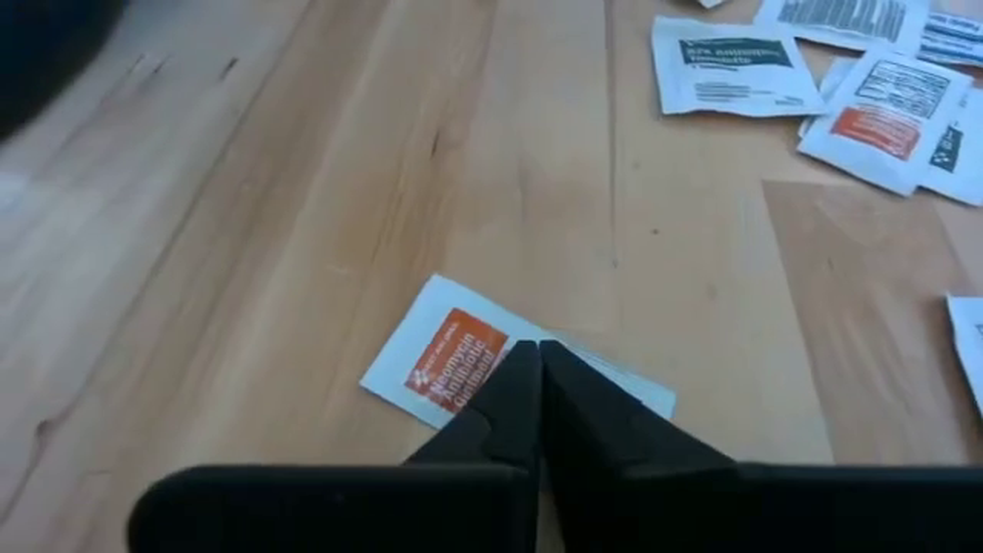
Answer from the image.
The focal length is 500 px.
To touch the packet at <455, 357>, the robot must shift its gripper 1.8 centimeters left, 0.8 centimeters up and 0.9 centimeters back.
